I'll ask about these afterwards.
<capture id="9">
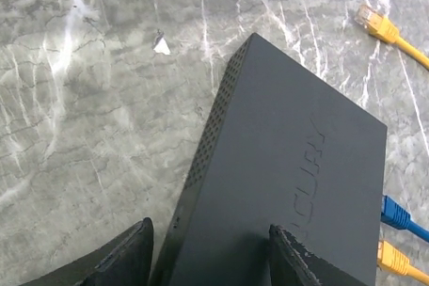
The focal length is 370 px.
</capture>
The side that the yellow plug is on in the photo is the right.
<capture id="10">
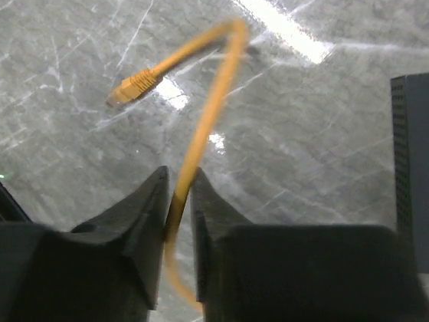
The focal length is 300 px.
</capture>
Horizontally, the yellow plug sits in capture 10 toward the left.
